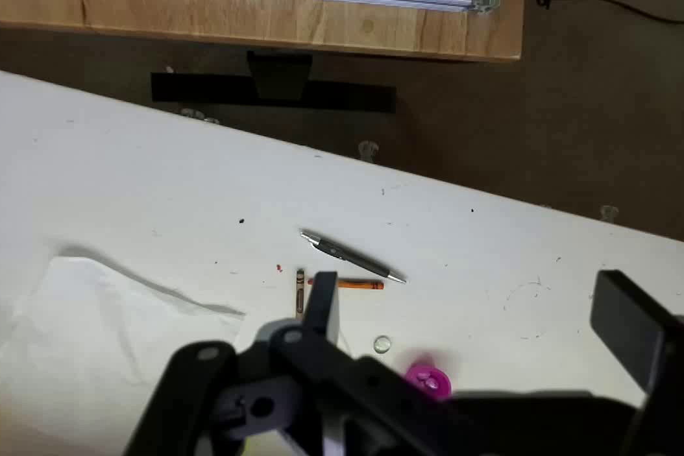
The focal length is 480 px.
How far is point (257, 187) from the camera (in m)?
0.527
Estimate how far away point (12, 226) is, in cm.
48.5
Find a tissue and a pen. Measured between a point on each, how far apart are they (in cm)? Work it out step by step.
Tissue: pixel (102, 351), depth ≈ 51.7 cm
Pen: pixel (352, 257), depth ≈ 55.0 cm
Difference in the image plane ≈ 28.8 cm
Depth difference = 55.0 - 51.7 = 3.3 cm
Straight-line distance = √(difference in the image plane² + depth difference²) = √(28.8² + 3.3²) = 29.0 cm
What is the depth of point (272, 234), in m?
0.535
